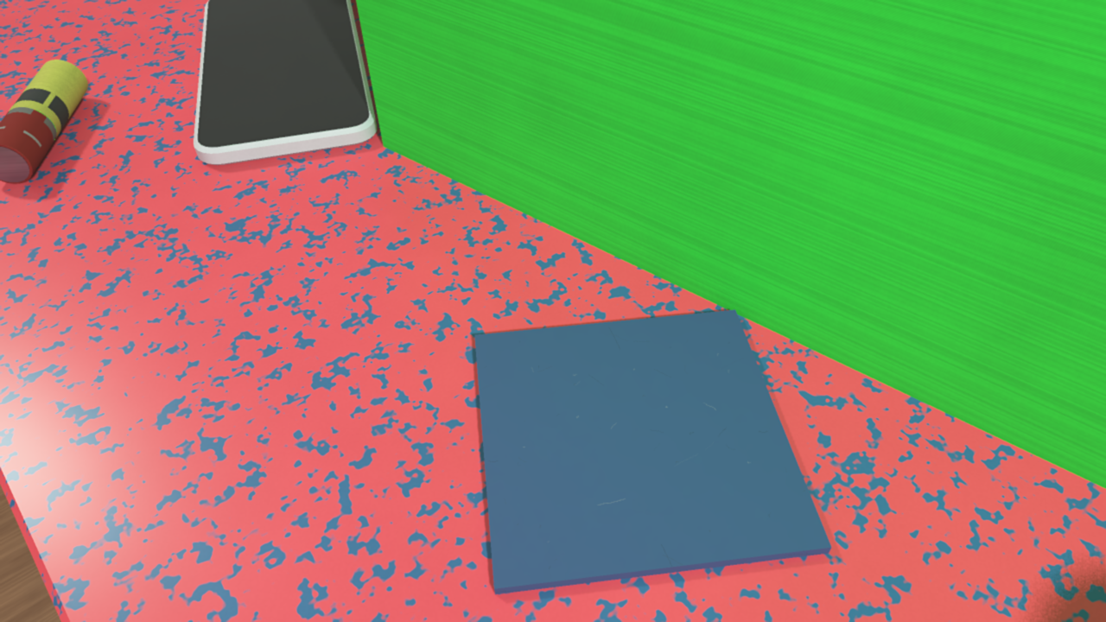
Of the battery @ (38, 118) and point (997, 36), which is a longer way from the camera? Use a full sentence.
Between the battery @ (38, 118) and point (997, 36), the object deeper in the scene is the battery @ (38, 118).
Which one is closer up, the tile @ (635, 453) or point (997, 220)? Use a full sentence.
Between the tile @ (635, 453) and point (997, 220), the lens is nearest to point (997, 220).
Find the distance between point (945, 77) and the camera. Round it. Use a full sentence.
The z-distance from the camera to point (945, 77) is 17 cm.
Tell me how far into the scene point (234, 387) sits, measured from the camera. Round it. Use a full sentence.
The estimated depth of point (234, 387) from the camera is 24 cm.
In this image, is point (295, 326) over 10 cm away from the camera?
yes
